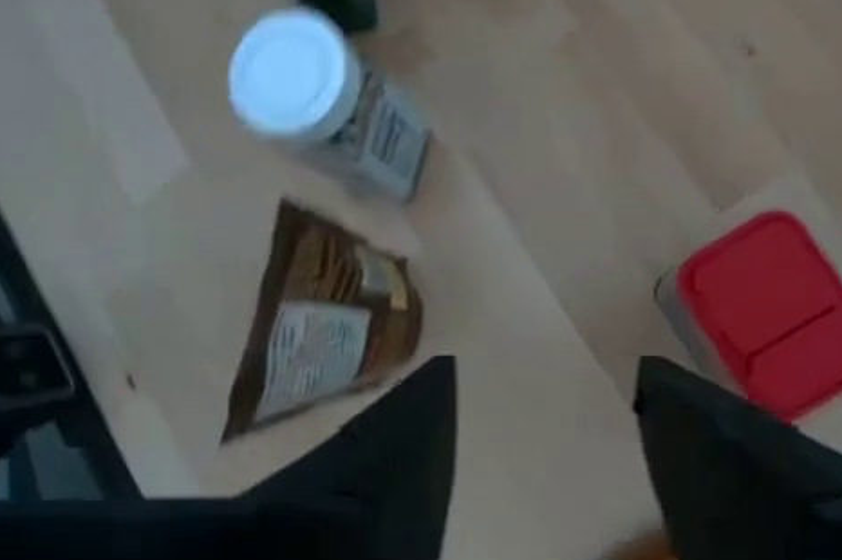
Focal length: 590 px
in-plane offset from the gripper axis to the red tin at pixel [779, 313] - 8.7 centimeters to the right, then 2.6 centimeters down
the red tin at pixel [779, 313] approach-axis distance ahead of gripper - 8.9 centimeters
